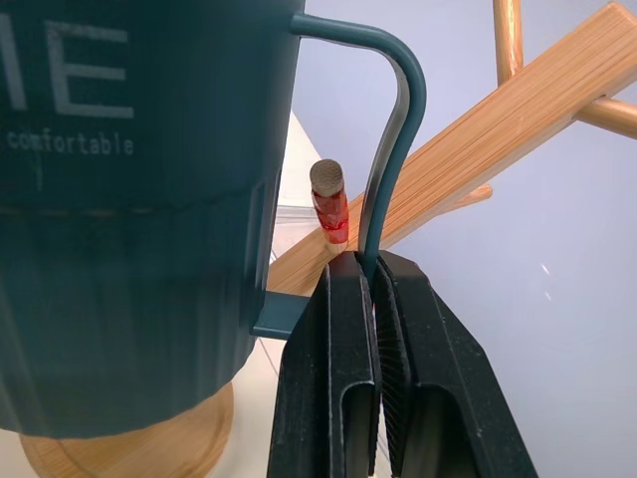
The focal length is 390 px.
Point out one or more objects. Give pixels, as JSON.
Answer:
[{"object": "red-tipped peg", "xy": [329, 202]}]

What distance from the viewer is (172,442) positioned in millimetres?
233

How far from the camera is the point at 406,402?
0.198 ft

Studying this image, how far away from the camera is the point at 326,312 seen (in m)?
0.070

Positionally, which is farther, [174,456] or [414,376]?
[174,456]

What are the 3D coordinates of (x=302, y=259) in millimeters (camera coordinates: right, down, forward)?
(-5, 9, 167)

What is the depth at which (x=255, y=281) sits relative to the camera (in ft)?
0.314

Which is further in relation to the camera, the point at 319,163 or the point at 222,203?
the point at 319,163

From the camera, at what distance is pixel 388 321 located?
73 mm

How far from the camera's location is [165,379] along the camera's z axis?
8.5cm

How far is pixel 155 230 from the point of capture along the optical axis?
0.217ft

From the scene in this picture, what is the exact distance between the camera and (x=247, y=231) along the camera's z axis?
0.082 m

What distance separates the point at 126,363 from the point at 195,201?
1.48 inches

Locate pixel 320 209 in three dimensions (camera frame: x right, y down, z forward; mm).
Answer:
(2, -9, 121)

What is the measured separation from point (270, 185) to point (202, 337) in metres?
0.036

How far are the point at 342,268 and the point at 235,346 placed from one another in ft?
0.119

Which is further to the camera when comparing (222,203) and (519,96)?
(519,96)

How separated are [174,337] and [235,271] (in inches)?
0.71
